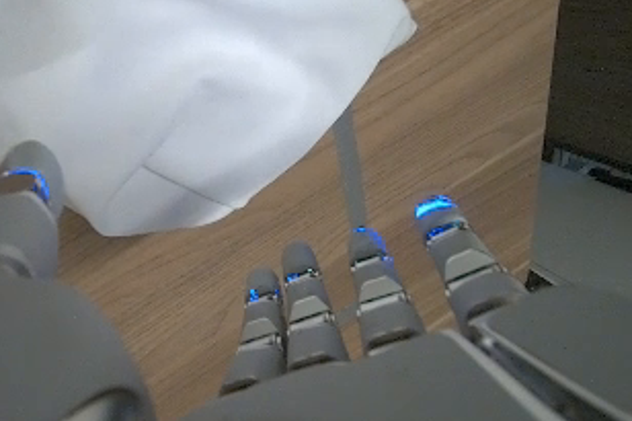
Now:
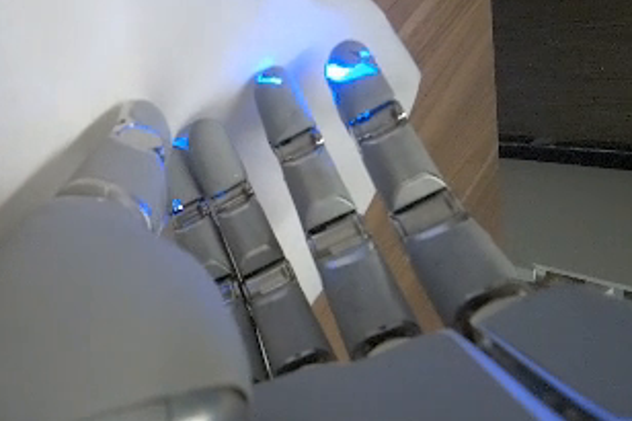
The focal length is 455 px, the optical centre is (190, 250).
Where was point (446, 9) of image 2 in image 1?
out of view
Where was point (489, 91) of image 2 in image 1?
[542, 70]
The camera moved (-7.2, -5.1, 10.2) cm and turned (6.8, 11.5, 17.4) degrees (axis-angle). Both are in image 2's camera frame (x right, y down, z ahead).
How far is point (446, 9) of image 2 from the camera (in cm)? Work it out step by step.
Match in image 1: out of view, so can't triangulate
Depth ≈ 30.6 cm
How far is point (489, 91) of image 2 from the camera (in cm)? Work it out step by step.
Match in image 1: (542, 70)
Lens distortion: small, but non-square pixels can throw off triangulation
Depth ≈ 38.1 cm
